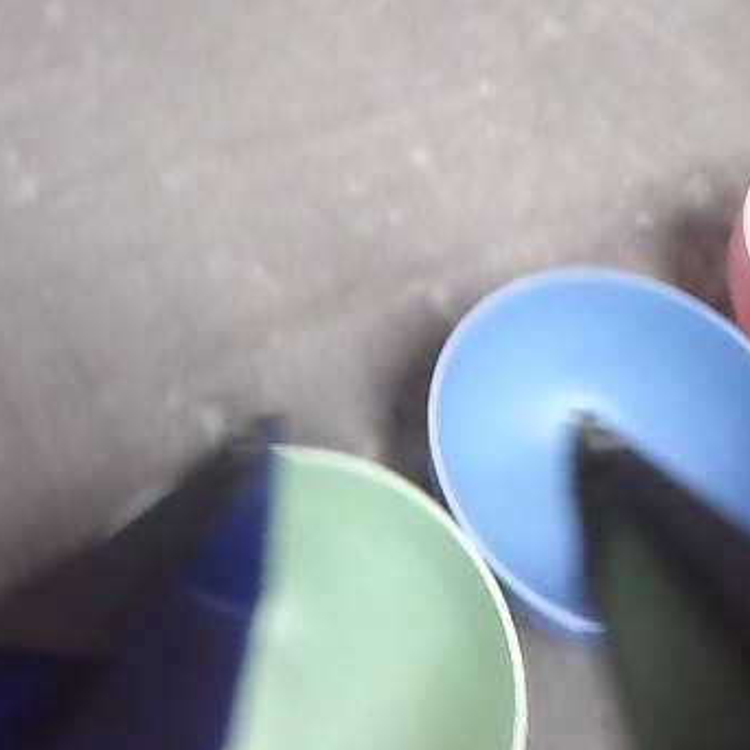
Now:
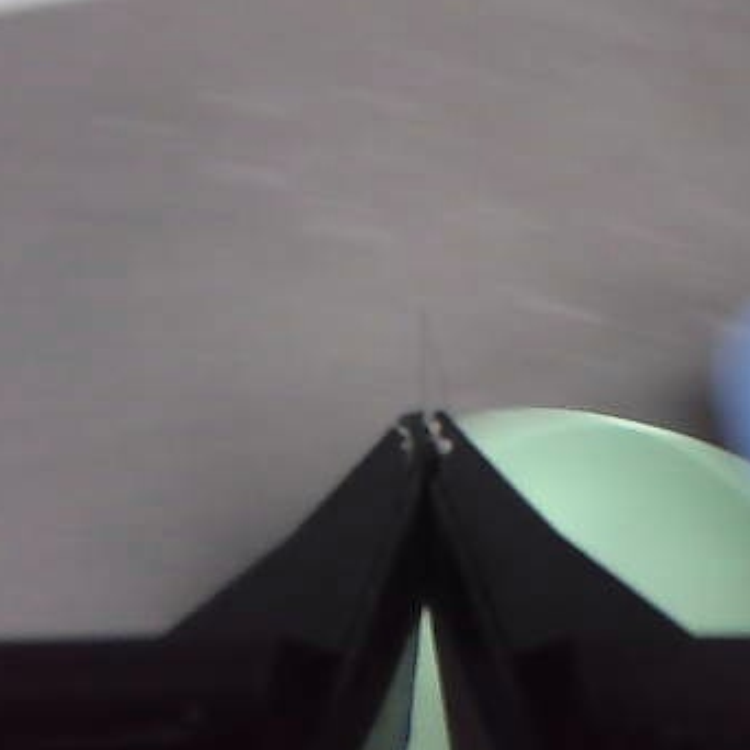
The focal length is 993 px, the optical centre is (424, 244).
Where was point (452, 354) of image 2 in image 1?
[180, 335]
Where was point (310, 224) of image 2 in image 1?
[12, 184]
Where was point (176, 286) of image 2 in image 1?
out of view
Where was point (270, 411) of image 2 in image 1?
out of view
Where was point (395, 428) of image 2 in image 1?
on the gripper
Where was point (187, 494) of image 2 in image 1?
out of view
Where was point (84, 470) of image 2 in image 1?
out of view
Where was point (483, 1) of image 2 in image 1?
out of view
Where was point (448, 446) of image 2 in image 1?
on the gripper
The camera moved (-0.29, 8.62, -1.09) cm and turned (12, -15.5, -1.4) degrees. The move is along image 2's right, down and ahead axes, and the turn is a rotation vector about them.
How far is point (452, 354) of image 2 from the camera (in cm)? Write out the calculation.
In image 1: (180, 335)
Lens distortion: small
Without the rotation = (180, 335) rotated by (-12, 15.5, 1.4) degrees = (445, 544)
Disparity in y = 544 - 354 = 190 px
Pixels from centre = 544 - 244 = 300 px
Depth = (focal length × move down - pixels from centre × move ahead) / disparity = (993 × 8.62 - 300 × (-1.09)) / 190 = (8559.66 - (-327)) / 190 = 8886.66 / 190 = 46.8 cm
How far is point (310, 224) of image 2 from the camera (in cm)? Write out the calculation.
In image 1: (12, 184)
Lens distortion: small
Without the rotation = (12, 184) rotated by (-12, 15.5, 1.4) degrees = (299, 385)
Disparity in y = 385 - 224 = 161 px
Pixels from centre = 385 - 244 = 141 px
Depth = (focal length × move down - pixels from centre × move ahead) / disparity = (993 × 8.62 - 141 × (-1.09)) / 161 = (8559.66 - (-153.69)) / 161 = 8713.35 / 161 = 54.1 cm
